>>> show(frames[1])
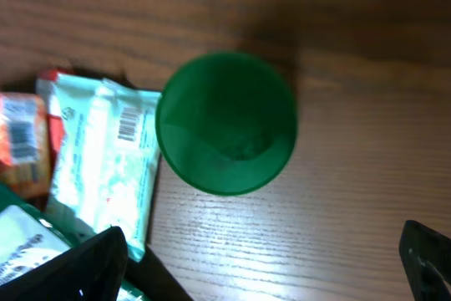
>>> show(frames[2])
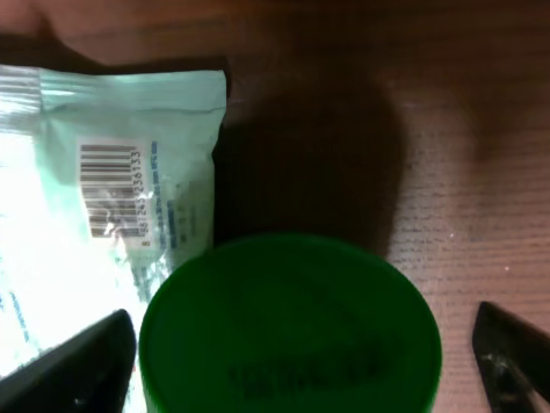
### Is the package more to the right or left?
left

